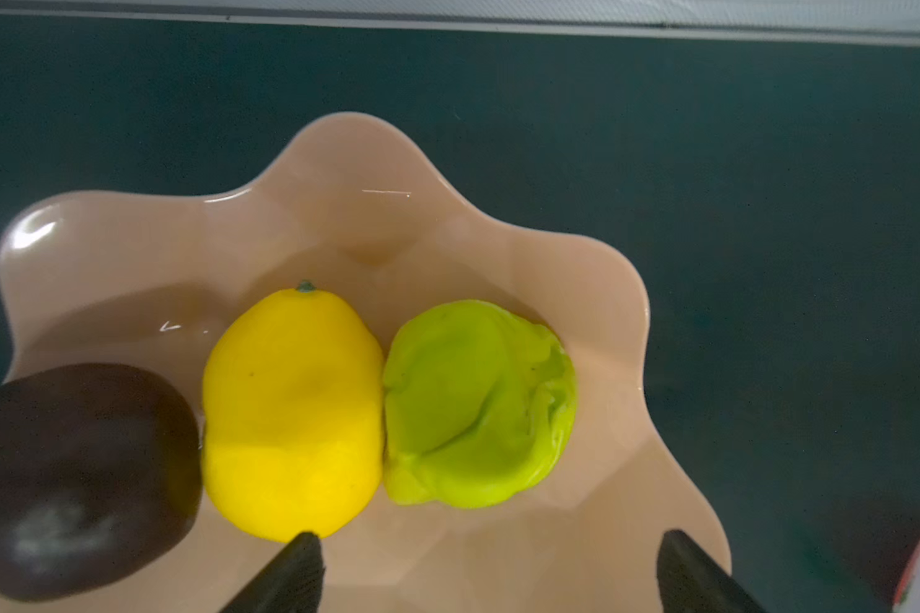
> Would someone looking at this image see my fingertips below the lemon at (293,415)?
yes
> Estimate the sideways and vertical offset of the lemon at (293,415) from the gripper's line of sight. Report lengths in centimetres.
5.9 centimetres left and 0.7 centimetres up
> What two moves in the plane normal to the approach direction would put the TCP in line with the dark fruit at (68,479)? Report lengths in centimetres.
11.1 centimetres left and 0.5 centimetres up
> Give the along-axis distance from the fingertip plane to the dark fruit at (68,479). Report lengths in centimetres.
approx. 2.1 centimetres
